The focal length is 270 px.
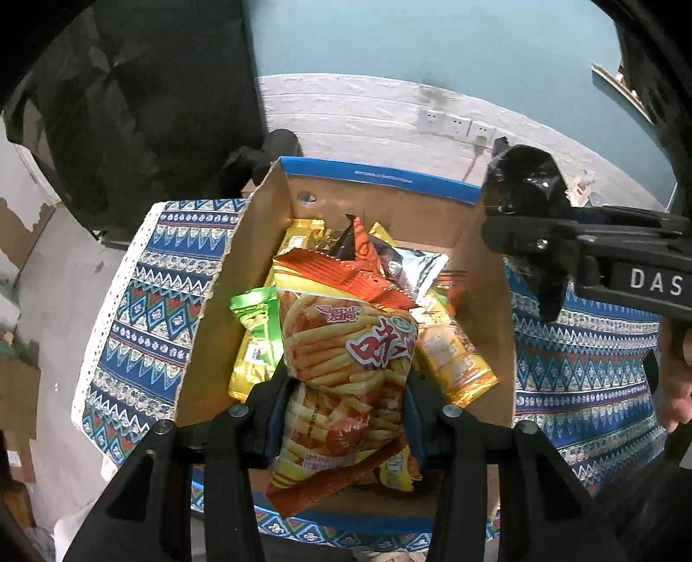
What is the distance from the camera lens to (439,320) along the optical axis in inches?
7.35

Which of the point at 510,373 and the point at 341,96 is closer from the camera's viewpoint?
the point at 510,373

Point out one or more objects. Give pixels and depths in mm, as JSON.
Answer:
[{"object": "cardboard box", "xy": [389, 203], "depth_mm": 258}, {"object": "dark packet", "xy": [346, 241], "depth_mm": 199}]

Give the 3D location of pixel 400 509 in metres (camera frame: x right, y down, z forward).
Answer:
(0.037, 0.146, 0.130)

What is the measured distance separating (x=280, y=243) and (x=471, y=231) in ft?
0.642

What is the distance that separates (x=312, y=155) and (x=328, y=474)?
858mm

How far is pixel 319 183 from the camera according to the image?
0.815ft

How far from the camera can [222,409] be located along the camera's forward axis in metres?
0.174

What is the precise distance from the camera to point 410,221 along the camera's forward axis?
274 mm

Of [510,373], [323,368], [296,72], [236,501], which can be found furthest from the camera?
[296,72]

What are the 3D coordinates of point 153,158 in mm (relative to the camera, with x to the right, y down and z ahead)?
(-377, -261, 374)

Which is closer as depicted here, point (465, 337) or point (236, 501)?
point (236, 501)

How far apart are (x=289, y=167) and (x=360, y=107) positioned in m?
0.546

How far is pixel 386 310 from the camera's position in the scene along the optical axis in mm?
100

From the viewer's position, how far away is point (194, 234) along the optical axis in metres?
0.311

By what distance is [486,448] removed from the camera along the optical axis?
0.063 meters

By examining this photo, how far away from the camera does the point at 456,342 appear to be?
177mm

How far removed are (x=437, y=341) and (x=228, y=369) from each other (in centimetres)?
15.7
